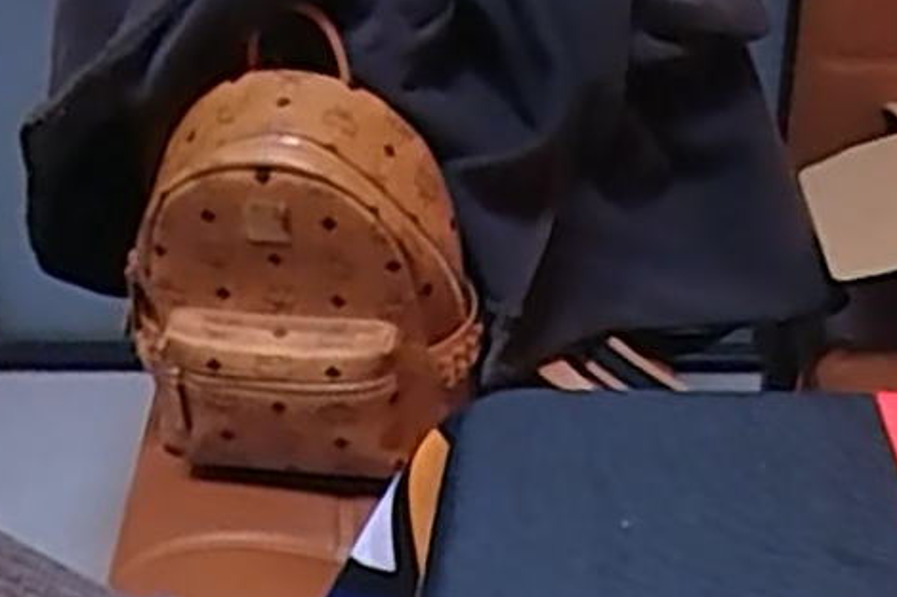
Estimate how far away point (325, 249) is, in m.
0.847
